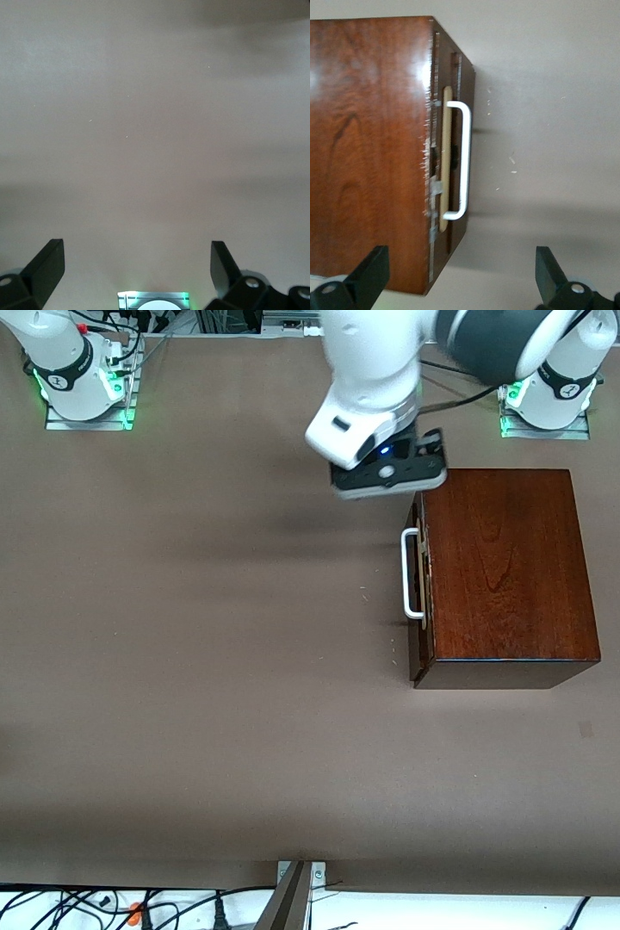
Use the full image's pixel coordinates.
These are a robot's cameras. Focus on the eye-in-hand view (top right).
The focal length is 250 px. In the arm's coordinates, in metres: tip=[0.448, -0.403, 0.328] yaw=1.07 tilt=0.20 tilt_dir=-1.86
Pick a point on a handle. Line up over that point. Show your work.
Handle: pixel (463, 161)
Going straight down, the gripper lands at: (506, 167)
Gap right in the picture ≈ -0.045 m
Gap up in the picture ≈ 0.034 m
Picture right, in the arm's axes = (cos(yaw), sin(yaw)) = (cos(1.07), sin(1.07)) = (0.480, 0.877)
Picture up, in the arm's axes = (-sin(yaw), cos(yaw)) = (-0.877, 0.480)
Move = gap right · picture right + gap up · picture up = -0.045 · (0.480, 0.877) + 0.034 · (-0.877, 0.480) = (-0.051, -0.023) m
New position = tip + move = (0.448, -0.403) + (-0.051, -0.023) = (0.397, -0.426) m
Distance to move = √((-0.051)² + (-0.023)²) = 0.056 m
Already lined up (within 0.02 m)? 0.056 ≥ 0.02, so no
